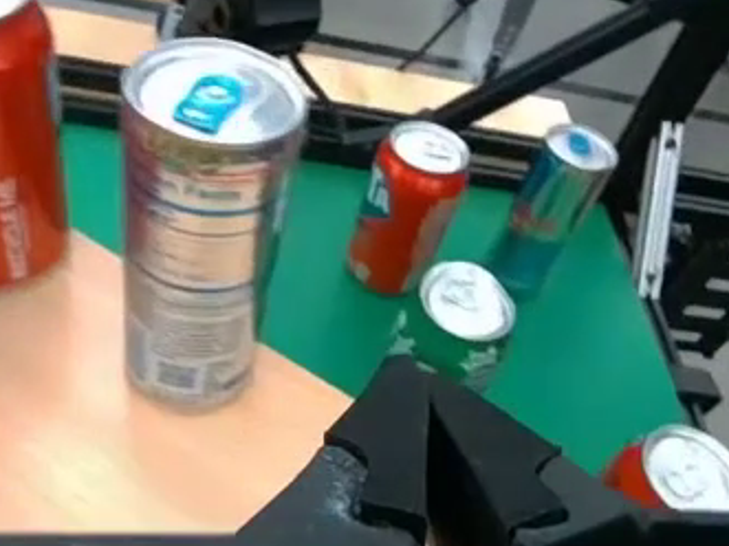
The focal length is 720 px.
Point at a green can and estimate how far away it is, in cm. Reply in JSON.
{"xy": [457, 318], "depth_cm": 38.1}
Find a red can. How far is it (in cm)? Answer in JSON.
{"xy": [417, 183], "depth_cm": 47.1}
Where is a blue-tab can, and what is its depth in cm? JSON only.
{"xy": [573, 164], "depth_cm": 48.5}
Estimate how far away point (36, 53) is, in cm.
24.1
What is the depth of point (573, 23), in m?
2.456
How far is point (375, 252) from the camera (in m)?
0.519
